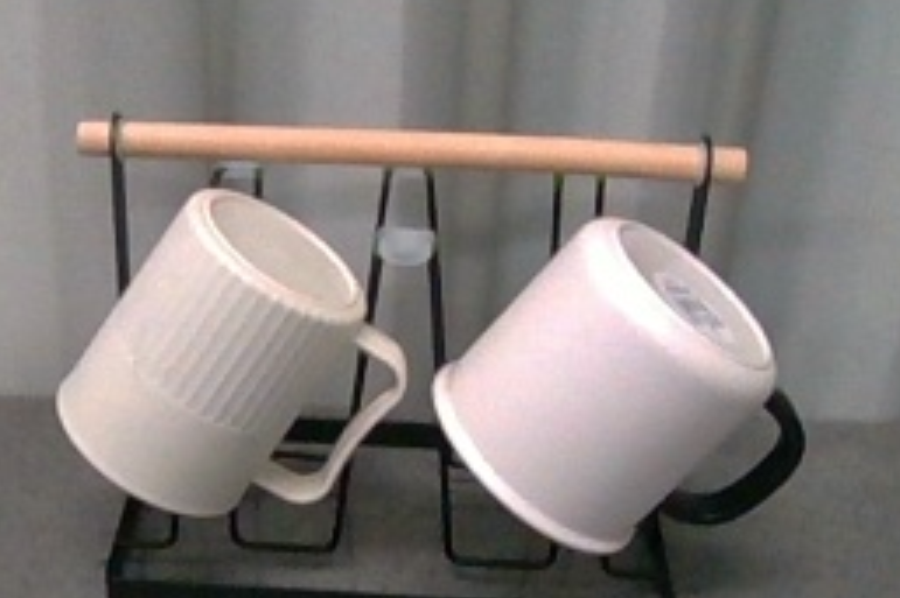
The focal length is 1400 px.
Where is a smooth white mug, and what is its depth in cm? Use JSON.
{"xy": [628, 358], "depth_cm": 45.4}
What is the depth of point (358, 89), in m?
0.624
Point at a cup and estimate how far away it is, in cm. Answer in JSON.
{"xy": [239, 316], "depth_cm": 47.1}
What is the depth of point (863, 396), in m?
0.695
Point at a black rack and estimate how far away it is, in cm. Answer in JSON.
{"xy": [439, 557], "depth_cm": 57.9}
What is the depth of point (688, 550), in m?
0.592
